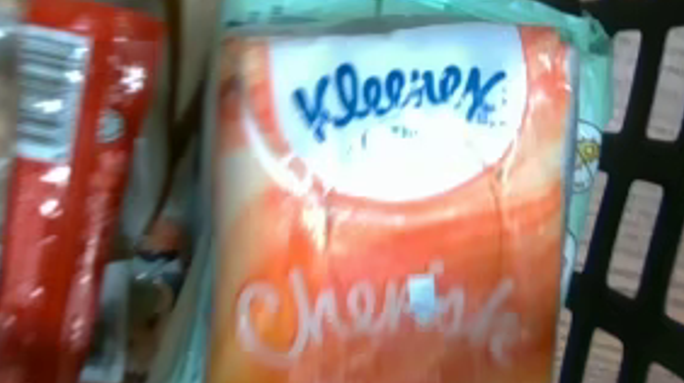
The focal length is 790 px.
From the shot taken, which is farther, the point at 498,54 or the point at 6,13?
the point at 6,13

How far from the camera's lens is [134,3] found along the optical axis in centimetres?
19.5

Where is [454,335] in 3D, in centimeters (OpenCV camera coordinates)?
(1.7, 2.2, 12.6)

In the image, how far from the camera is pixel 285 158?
0.12 m

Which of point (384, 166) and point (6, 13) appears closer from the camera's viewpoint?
point (384, 166)

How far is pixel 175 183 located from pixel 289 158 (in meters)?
0.11

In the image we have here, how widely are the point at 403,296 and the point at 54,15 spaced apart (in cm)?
11.8

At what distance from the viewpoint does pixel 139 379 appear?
0.23m

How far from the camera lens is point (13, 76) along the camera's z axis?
0.636 feet

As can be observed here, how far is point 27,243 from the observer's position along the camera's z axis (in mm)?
202

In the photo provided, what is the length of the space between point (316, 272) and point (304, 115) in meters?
0.02

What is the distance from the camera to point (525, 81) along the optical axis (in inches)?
4.73

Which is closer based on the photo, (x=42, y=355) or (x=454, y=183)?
(x=454, y=183)

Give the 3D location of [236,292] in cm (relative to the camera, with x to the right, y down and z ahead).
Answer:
(-1.6, 1.5, 12.0)

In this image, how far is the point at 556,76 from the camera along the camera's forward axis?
121 mm

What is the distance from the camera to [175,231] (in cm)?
22.0
